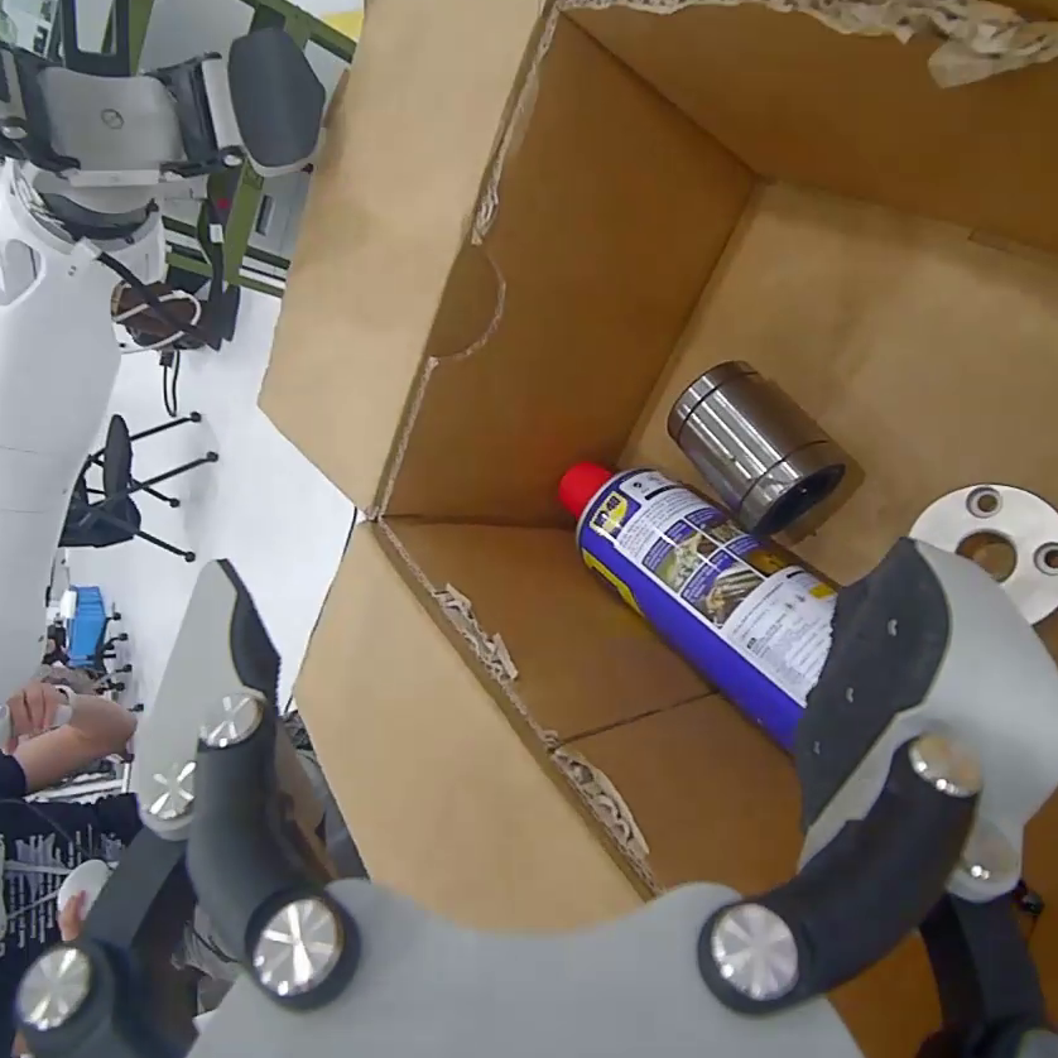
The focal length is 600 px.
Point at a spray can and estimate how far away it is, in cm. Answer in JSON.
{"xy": [730, 600], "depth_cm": 25.4}
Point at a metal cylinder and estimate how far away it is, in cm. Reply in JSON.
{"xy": [753, 443], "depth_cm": 26.1}
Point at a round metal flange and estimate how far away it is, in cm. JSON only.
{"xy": [1005, 513], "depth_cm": 21.5}
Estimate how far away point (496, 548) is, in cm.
31.3
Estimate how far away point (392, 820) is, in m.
0.261
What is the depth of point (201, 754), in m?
0.078
